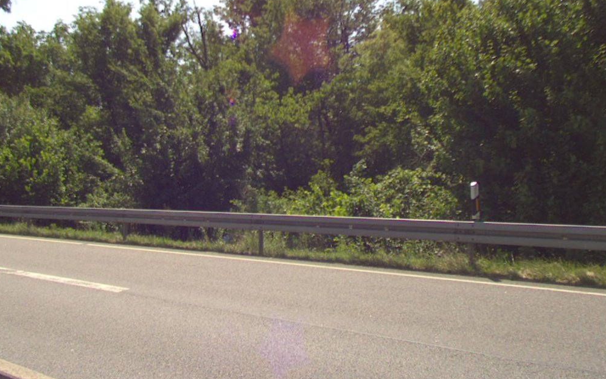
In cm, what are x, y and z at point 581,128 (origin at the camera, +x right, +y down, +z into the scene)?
(495, -108, 1170)

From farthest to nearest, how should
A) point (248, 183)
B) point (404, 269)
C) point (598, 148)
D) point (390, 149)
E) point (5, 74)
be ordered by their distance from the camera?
point (5, 74) > point (390, 149) > point (248, 183) > point (598, 148) > point (404, 269)

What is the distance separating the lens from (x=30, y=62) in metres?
33.8

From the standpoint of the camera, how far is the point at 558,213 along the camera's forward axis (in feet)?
37.8

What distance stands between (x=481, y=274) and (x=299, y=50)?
23.2 meters

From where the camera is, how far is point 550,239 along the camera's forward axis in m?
9.05

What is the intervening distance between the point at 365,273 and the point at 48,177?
626 inches

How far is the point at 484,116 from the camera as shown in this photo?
41.3 feet

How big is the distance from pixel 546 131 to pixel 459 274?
13.2 ft

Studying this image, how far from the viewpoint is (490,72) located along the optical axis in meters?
13.0

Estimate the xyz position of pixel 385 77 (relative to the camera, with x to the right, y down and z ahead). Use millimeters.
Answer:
(3608, -4916, 27887)

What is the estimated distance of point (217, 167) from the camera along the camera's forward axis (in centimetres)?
1785

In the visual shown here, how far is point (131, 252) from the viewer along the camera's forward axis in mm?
12450

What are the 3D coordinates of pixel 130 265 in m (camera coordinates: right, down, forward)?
(-2.99, 1.29, 10.25)

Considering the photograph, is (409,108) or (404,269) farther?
(409,108)

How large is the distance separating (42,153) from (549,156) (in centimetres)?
1764

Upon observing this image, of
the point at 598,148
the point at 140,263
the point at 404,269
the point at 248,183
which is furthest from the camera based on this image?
the point at 248,183

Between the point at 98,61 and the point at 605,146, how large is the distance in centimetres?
2608

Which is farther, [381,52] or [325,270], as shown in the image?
[381,52]

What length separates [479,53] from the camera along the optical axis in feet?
44.9

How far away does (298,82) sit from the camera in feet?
95.1

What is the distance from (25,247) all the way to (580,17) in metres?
13.0

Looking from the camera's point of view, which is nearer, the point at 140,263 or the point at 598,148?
the point at 140,263
